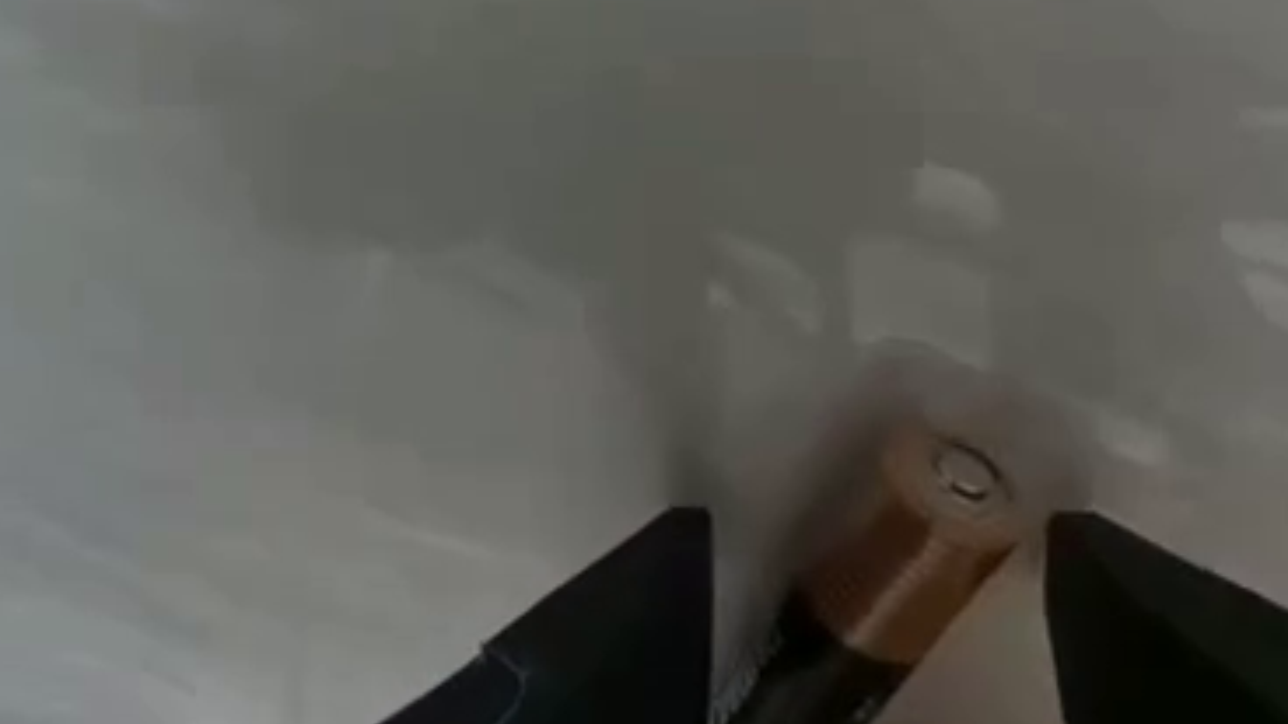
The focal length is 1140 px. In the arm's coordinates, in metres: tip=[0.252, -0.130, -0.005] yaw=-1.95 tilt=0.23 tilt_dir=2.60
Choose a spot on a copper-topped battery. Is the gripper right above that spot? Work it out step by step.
Copper-topped battery: at (838, 638)
Going straight down, the gripper lands at: (876, 550)
Gap right in the picture ≈ -0.004 m
Gap up in the picture ≈ -0.003 m
Picture right, in the arm's axes = (cos(yaw), sin(yaw)) = (cos(-1.95), sin(-1.95)) = (-0.370, -0.929)
Picture up, in the arm's axes = (-sin(yaw), cos(yaw)) = (0.929, -0.370)
Move = gap right × picture right + gap up × picture up = -0.004 × (-0.370, -0.929) + (-0.003) × (0.929, -0.370) = (-0.001, 0.005) m
Target = tip + move = (0.252, -0.130) + (-0.001, 0.005) = (0.251, -0.125) m
Length of the move = √((-0.001)² + 0.005²) = 0.005 m
Lined up (within 0.02 m)? 0.005 < 0.02, so yes
